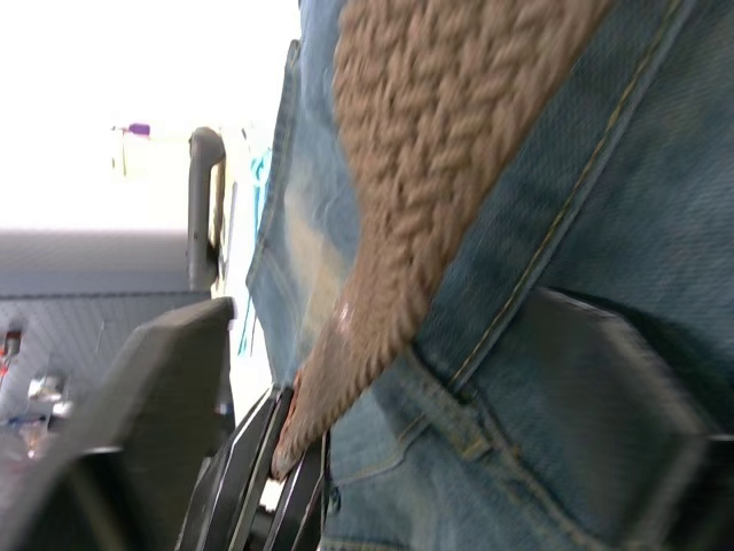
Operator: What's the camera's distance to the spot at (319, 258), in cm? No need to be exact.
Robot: The distance between the lens and the spot at (319, 258) is 28 centimetres.
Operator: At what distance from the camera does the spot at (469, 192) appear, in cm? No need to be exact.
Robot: The distance from the camera to the spot at (469, 192) is 7 centimetres.
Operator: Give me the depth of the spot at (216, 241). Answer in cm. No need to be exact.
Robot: Looking through the camera, the spot at (216, 241) is about 61 centimetres away.
